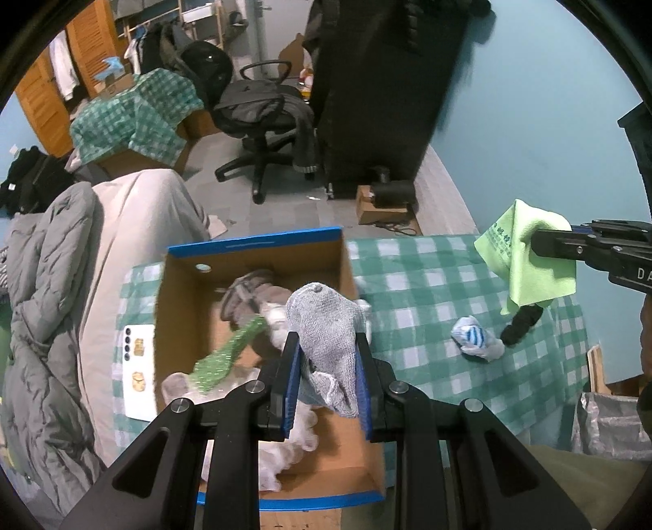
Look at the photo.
In this picture, how far from the camera is point (390, 78)? Answer: about 26.5 inches
How far back from point (340, 336) is point (238, 193) along the optical axis? Answer: about 49.0 inches
How far does the camera sit from point (157, 383)? Answer: about 8.0 inches
If I drew a straight line from point (390, 78) to point (326, 95), how long would it be? Answer: about 11.4 inches
